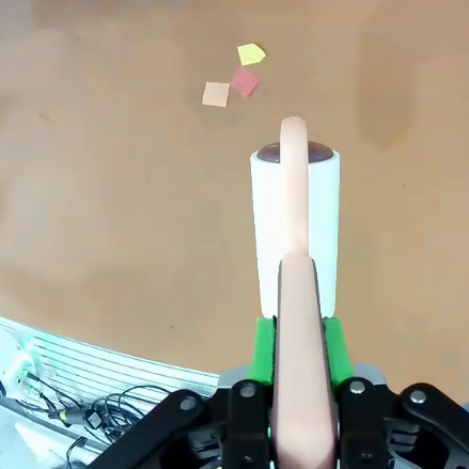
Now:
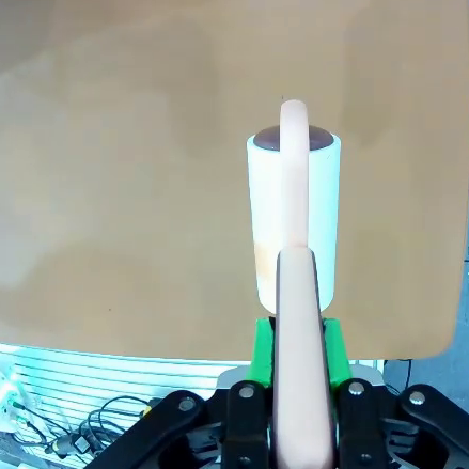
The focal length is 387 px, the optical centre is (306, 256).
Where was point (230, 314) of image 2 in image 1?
hidden
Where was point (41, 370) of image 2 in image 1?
[60, 346]
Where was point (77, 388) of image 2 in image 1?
[101, 370]
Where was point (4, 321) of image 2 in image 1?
[42, 309]
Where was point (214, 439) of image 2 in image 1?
on the gripper
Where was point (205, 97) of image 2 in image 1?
hidden
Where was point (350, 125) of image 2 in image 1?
[454, 219]
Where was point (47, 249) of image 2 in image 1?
[110, 259]
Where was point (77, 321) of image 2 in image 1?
[130, 328]
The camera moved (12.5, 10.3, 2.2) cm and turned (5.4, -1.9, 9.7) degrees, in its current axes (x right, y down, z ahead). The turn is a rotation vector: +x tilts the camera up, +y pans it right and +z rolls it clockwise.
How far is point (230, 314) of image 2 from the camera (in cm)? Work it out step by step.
In image 1: hidden, so can't triangulate
Depth ≈ 48.4 cm
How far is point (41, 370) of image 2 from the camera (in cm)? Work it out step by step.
In image 1: (60, 346)
Lens distortion: too large to triangulate
Depth ≈ 69.2 cm
